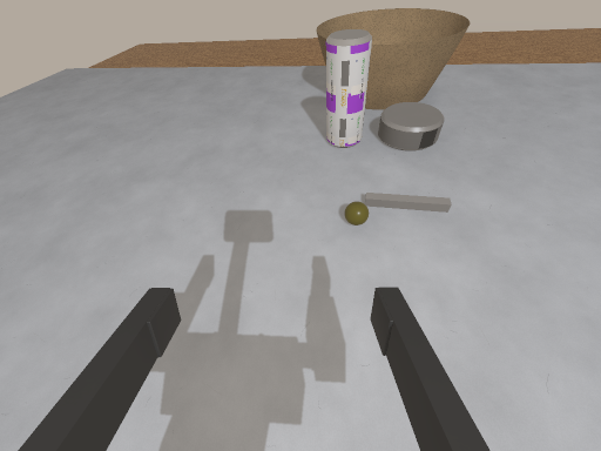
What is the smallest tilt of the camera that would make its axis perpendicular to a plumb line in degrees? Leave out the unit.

48

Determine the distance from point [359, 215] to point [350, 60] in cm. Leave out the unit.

18.1

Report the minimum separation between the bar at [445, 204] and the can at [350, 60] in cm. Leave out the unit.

11.0

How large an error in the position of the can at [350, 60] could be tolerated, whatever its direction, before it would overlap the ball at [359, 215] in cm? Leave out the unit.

13.1

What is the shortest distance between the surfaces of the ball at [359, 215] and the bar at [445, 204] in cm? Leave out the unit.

1.4

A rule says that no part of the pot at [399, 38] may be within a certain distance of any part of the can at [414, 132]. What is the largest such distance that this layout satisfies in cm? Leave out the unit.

3.8

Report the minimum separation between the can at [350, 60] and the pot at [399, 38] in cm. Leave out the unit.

5.0

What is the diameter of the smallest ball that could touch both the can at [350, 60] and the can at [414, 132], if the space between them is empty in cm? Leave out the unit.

2.5

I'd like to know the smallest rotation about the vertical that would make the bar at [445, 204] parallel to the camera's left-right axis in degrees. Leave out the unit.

11

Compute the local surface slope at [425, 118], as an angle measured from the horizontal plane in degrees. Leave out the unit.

0

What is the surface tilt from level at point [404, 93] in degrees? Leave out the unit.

71

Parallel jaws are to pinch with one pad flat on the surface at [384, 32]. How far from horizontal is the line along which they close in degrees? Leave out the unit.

18

